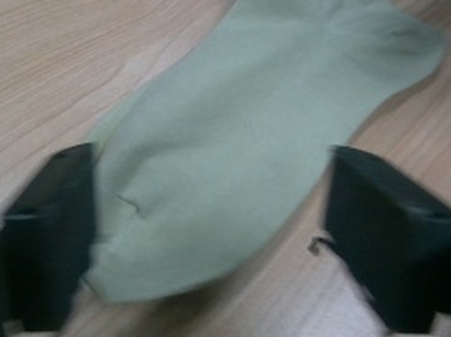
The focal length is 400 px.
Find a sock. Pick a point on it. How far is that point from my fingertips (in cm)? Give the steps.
Where the fingertips would meet: at (212, 184), depth: about 11.2 cm
Sock: at (246, 152), depth: about 14.9 cm
Ahead = object depth - fingertip depth = 14.9 - 11.2 = 3.7 cm
Right of the fingertips: about 1.6 cm
Down from the fingertips: about -1.0 cm
Total distance = sqrt(ahead^2 + right^2 + down^2) = sqrt(3.7^2 + 1.6^2 + (-1.0)^2) = 4.2 cm
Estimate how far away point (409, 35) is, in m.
0.180
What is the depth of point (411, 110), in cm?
17.5
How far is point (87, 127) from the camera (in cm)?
15.7
